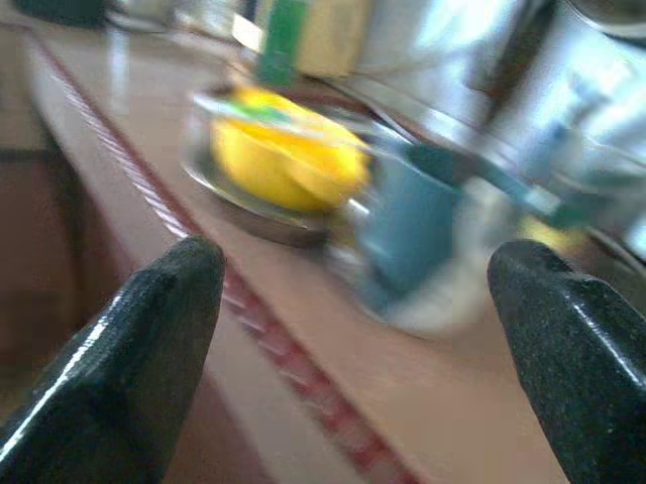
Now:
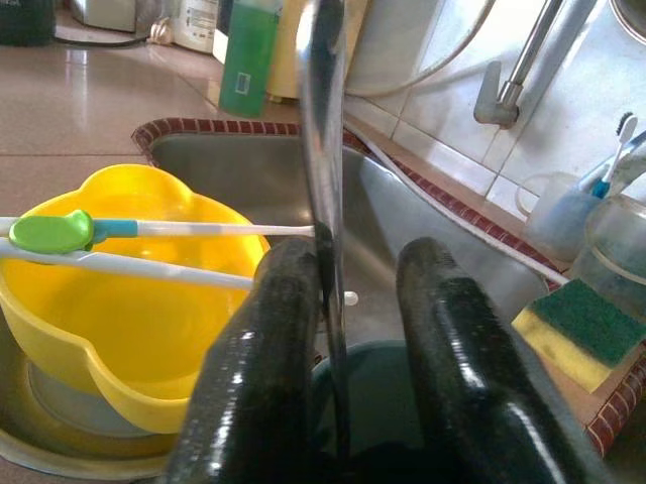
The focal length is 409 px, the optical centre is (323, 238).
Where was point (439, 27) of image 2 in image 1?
[433, 15]
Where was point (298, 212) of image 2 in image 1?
hidden
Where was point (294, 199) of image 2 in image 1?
hidden
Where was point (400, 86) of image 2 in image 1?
[400, 64]
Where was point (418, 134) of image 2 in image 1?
[415, 104]
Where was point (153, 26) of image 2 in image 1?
[179, 14]
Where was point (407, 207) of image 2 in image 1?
hidden
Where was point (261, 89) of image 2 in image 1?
[291, 64]
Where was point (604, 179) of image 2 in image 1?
[564, 125]
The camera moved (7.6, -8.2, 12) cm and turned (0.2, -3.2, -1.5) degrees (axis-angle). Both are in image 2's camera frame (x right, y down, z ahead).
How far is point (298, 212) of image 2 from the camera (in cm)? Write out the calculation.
Same point in image 1: hidden, so can't triangulate
Estimated depth ≈ 65.2 cm
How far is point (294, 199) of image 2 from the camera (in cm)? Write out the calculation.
Same point in image 1: hidden, so can't triangulate
Estimated depth ≈ 64.3 cm
